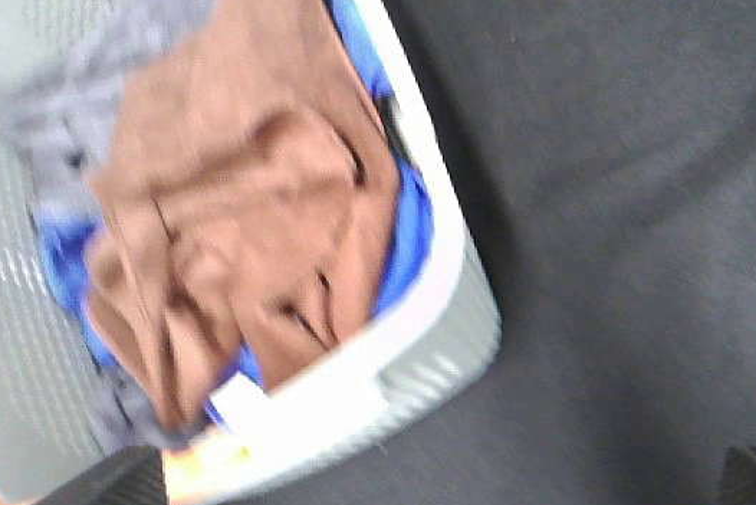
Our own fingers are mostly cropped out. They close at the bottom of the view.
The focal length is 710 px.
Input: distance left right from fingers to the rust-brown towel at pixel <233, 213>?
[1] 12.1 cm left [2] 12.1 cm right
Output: [1] 12.1 cm left
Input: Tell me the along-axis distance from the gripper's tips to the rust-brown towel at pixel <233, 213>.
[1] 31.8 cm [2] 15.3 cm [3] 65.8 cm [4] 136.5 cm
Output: [1] 31.8 cm
